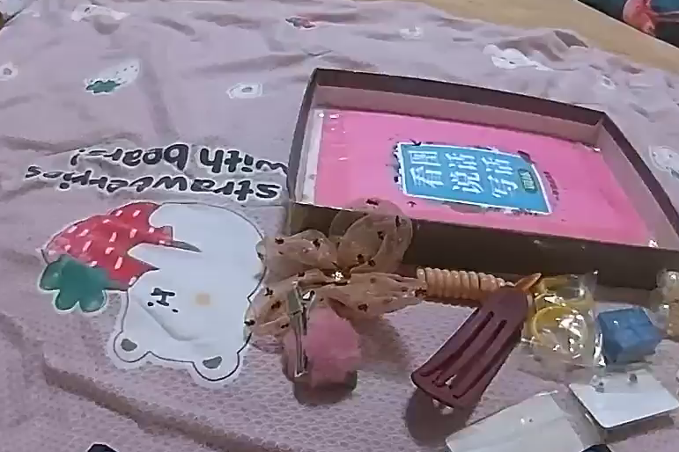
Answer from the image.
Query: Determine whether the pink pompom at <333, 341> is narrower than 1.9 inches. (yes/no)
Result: yes
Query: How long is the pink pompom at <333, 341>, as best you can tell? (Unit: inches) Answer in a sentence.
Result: Lengthwise, the pink pompom at <333, 341> comes in at around 1.6 inches.
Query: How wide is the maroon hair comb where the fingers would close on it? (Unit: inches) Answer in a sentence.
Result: The real-world width of the maroon hair comb is close to 1.3 inches.
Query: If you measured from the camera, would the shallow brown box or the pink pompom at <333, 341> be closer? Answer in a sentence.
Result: In this photo, of the shallow brown box and the pink pompom at <333, 341>, the one closer to the camera is the pink pompom.
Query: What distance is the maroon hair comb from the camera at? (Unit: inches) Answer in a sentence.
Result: The estimated depth of the maroon hair comb from the camera is 11.4 inches.
